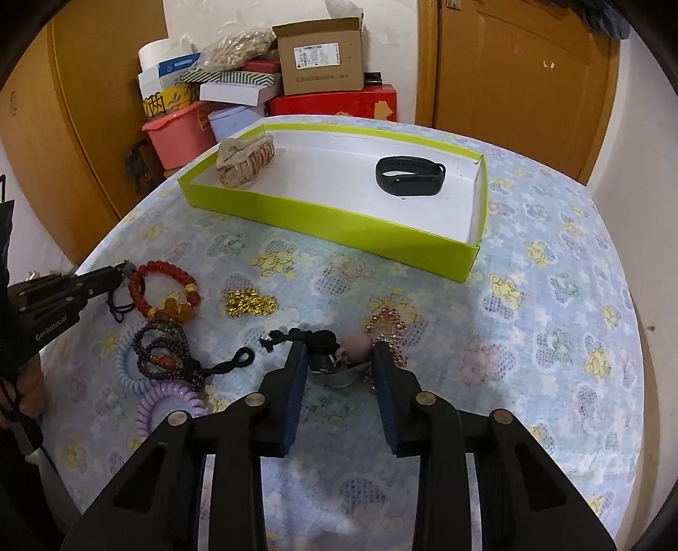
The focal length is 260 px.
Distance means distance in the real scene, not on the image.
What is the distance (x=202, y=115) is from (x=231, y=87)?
0.567ft

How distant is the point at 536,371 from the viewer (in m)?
0.115

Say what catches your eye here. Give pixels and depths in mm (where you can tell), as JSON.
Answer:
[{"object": "smooth black band", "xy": [409, 175]}, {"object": "green tray", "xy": [339, 227], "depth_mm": 170}, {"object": "pink-beaded hair tie", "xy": [354, 346]}]

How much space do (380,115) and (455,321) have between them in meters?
0.766

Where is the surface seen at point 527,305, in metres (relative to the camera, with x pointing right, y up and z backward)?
(0.129, -0.014, -0.142)

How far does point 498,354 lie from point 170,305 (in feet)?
0.668

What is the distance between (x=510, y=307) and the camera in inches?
5.64

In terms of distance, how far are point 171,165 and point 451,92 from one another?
1.011 meters

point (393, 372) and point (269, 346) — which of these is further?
point (269, 346)

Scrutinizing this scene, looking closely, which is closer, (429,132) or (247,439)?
(247,439)

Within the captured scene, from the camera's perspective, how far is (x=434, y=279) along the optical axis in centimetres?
16.1

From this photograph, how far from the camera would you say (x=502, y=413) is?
0.208ft

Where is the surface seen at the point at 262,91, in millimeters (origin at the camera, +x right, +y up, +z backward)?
(-211, 542, -564)

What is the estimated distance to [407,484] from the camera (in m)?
0.091

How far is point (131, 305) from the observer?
0.163m

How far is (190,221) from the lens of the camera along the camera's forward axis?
0.730 feet

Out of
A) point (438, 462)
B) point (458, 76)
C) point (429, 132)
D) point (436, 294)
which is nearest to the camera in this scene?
point (438, 462)

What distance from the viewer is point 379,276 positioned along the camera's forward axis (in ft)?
0.543
